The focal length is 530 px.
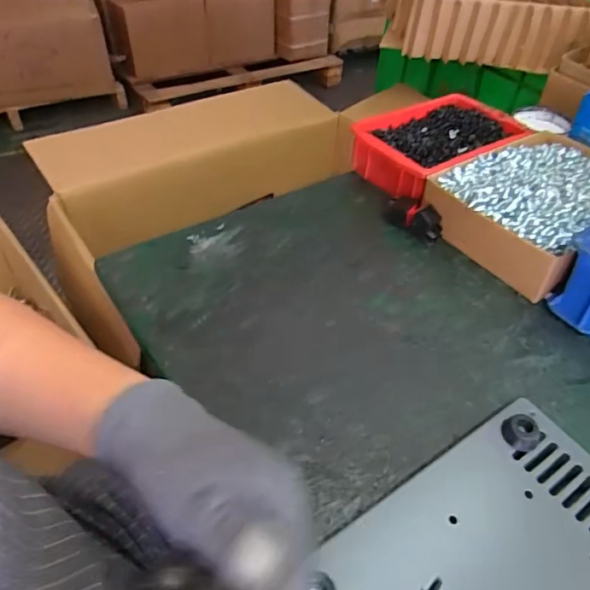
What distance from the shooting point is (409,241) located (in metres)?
0.55

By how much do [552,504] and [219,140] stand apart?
2.545 feet

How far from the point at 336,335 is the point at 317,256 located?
0.341 feet

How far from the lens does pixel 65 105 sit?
2263 millimetres

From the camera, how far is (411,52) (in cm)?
86.4

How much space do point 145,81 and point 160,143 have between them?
1609 millimetres

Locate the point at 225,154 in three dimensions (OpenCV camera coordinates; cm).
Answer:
(-12.0, -24.6, 91.1)

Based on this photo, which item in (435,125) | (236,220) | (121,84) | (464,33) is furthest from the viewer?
(121,84)

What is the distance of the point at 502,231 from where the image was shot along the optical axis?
0.49 meters

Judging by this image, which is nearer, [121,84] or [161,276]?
[161,276]

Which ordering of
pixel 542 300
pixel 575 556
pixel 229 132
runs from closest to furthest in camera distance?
pixel 575 556 → pixel 542 300 → pixel 229 132

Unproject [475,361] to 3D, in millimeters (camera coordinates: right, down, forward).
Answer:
(151, 55, 440)

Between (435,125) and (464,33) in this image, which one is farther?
(464,33)

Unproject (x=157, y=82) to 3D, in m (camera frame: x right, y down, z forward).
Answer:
(-0.607, -0.942, 2.306)

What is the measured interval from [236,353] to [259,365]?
23 mm

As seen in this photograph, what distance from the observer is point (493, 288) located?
0.51 metres

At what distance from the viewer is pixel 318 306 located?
0.47m

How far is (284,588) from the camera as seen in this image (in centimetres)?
21.1

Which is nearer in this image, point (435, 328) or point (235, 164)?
point (435, 328)

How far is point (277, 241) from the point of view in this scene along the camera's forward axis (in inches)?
21.40

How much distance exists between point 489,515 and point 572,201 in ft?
1.10

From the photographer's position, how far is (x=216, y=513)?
0.23m

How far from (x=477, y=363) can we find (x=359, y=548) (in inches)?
7.43
